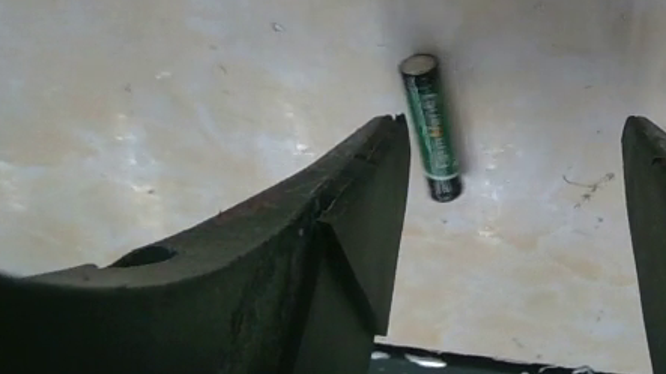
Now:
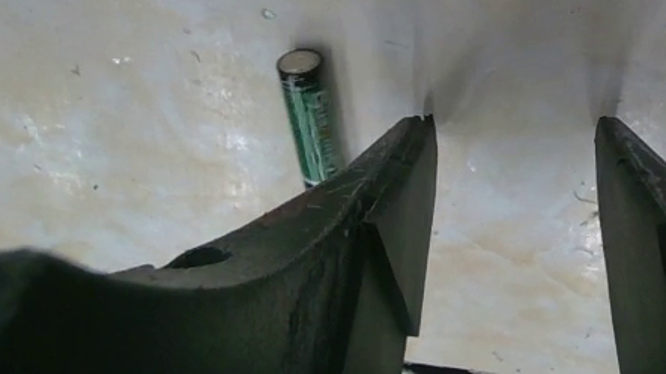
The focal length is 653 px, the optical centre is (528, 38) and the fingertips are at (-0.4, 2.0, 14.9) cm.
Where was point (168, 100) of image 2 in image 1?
[204, 109]
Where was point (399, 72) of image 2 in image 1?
[392, 73]
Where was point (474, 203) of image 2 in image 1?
[473, 192]
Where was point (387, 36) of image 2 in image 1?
[378, 40]
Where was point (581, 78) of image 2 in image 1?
[552, 68]
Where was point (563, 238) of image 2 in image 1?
[560, 221]
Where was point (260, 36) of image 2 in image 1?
[273, 48]
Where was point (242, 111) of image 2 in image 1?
[266, 116]
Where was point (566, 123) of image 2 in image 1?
[547, 111]
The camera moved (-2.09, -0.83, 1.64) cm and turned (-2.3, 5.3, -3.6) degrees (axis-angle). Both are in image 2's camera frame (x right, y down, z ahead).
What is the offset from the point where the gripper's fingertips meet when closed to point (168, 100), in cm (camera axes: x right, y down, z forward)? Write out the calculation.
In image 1: (204, 109)
Lens distortion: small
Corrected for the turn = (204, 109) rotated by (2.3, -5.3, 3.6) degrees = (123, 62)
Parallax in x = 123 - 168 = -45 px
Pixels from centre = 123 - 528 = -405 px
Depth = (focal length * move right - pixels from centre * move ahead) / parallax = (653 * (-2.09) - (-405) * 1.64) / (-45) = (-1364.77 - (-664.2)) / (-45) = -700.57 / (-45) = 15.6 cm
Right of the camera = (x - centre x) * depth / focal length = (168 - 528) * 15.6 / 653 = -8.6 cm
Down from the camera = (y - centre y) * depth / focal length = (100 - 38) * 15.6 / 653 = 1.5 cm
From the fingertips = (right, down, depth) - fingertips = (-8.6, 1.5, 15.6) - (-0.4, 2.0, 14.9) = (-8.2, -0.5, 0.7) cm
If I closed now, would that point be between the fingertips? no
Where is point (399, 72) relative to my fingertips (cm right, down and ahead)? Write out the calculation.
In image 1: (392, 73)
Lens distortion: small
Corrected for the turn = (392, 73) rotated by (2.3, -5.3, 3.6) degrees = (327, 37)
Parallax in x = 327 - 399 = -72 px
Pixels from centre = 327 - 528 = -201 px
Depth = (focal length * move right - pixels from centre * move ahead) / parallax = (653 * (-2.09) - (-201) * 1.64) / (-72) = (-1364.77 - (-329.64)) / (-72) = -1035.13 / (-72) = 14.4 cm
Right of the camera = (x - centre x) * depth / focal length = (399 - 528) * 14.4 / 653 = -2.8 cm
Down from the camera = (y - centre y) * depth / focal length = (72 - 38) * 14.4 / 653 = 0.7 cm
From the fingertips = (right, down, depth) - fingertips = (-2.8, 0.7, 14.4) - (-0.4, 2.0, 14.9) = (-2.4, -1.3, -0.5) cm
If I closed now, would that point be between the fingertips? maybe
